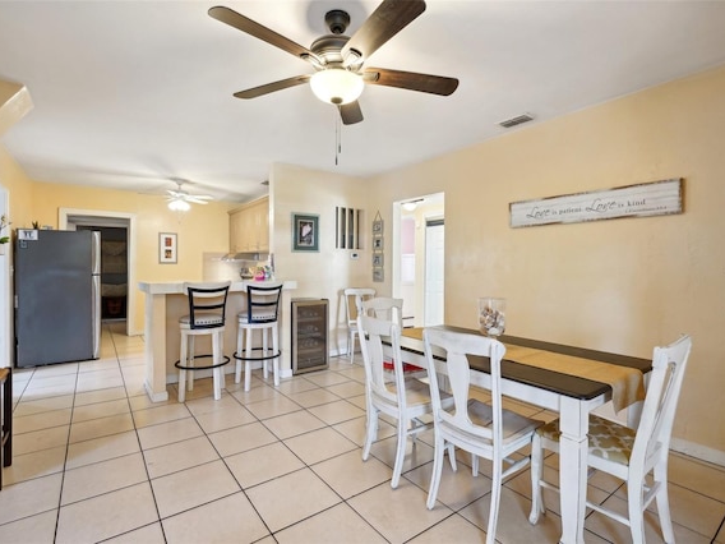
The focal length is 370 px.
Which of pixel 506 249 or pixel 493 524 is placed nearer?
pixel 493 524

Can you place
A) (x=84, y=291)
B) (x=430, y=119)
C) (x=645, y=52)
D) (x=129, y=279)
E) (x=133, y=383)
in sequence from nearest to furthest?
(x=645, y=52)
(x=430, y=119)
(x=133, y=383)
(x=84, y=291)
(x=129, y=279)

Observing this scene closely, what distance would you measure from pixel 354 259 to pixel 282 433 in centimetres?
288

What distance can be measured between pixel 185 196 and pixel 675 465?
586 centimetres

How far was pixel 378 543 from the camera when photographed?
5.46 feet

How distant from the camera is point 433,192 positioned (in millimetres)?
4241

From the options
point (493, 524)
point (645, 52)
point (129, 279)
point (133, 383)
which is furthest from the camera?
point (129, 279)

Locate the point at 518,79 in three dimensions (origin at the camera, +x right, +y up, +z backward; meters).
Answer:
(1.04, 1.27, -2.47)

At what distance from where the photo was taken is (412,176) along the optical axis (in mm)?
4549

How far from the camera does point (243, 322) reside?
365 centimetres

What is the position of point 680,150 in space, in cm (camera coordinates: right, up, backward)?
(209, 80, -244)

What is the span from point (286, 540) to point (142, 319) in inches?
230

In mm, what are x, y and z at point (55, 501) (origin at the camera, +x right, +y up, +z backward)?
(-1612, -1203, -1944)

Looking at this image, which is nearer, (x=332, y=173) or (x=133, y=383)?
(x=133, y=383)

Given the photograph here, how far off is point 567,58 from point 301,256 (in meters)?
3.41

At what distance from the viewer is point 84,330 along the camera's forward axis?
4636 millimetres

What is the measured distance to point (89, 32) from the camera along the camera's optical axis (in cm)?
198

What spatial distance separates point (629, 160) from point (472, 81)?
1280 millimetres

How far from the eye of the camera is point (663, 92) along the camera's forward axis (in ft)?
8.22

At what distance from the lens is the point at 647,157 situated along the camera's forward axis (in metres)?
2.59

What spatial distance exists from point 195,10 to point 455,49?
137 cm

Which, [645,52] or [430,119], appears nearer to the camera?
[645,52]

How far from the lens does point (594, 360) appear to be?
2.01 meters
